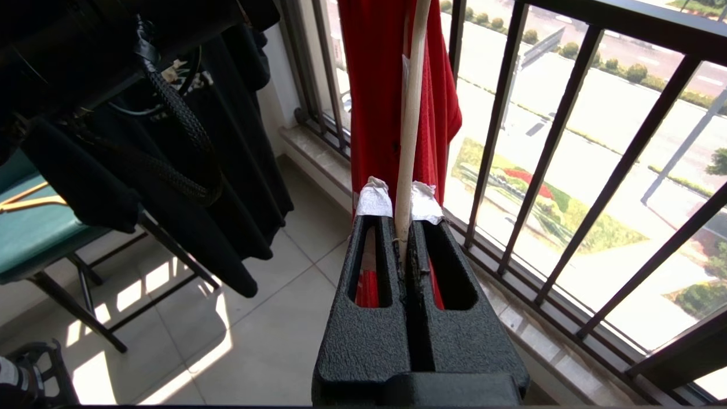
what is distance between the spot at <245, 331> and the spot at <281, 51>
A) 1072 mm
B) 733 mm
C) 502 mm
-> A
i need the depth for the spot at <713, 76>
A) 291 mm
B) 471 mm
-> B
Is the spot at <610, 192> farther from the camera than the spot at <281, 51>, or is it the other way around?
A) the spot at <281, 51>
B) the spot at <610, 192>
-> A
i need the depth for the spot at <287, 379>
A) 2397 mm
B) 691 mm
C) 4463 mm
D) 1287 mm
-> D
